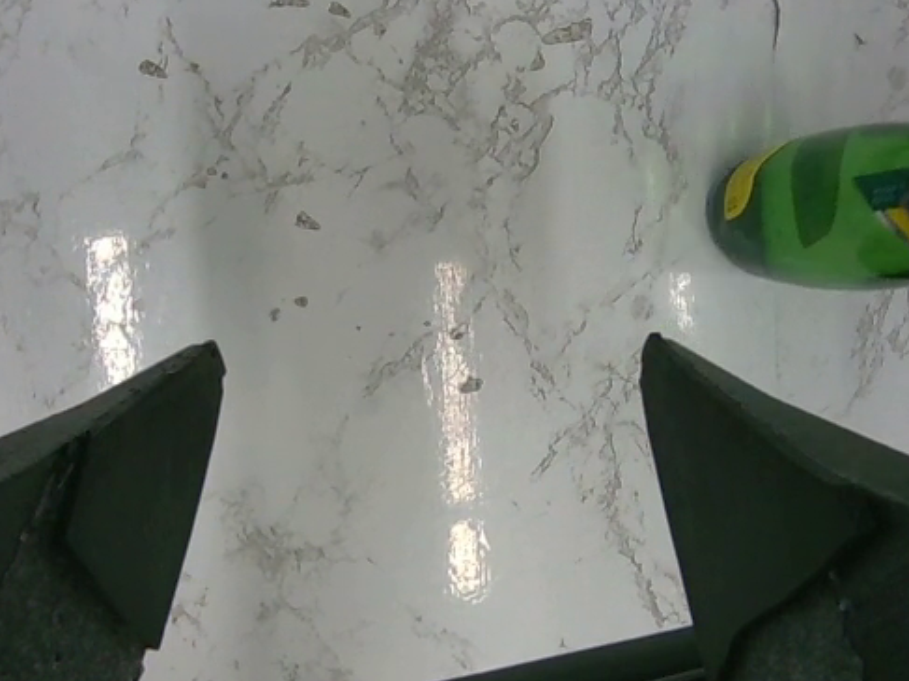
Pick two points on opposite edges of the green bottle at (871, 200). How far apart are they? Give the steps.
Actual size ≈ 6.3 cm
Edge pixels: (859, 128), (887, 284)
Size in the image = √((887 - 859)² + (284 - 128)²) = 158 px
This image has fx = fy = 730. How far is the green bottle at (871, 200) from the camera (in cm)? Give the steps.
Distance = focal length · actual size / size in the image = 730 · 6.3 / 158 = 29.1 cm
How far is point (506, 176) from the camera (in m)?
0.332
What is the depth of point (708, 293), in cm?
36.5
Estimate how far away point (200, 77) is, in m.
0.293
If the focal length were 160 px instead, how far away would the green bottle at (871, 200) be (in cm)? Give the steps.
Distance = focal length · actual size / size in the image = 160 · 6.3 / 158 = 6.4 cm
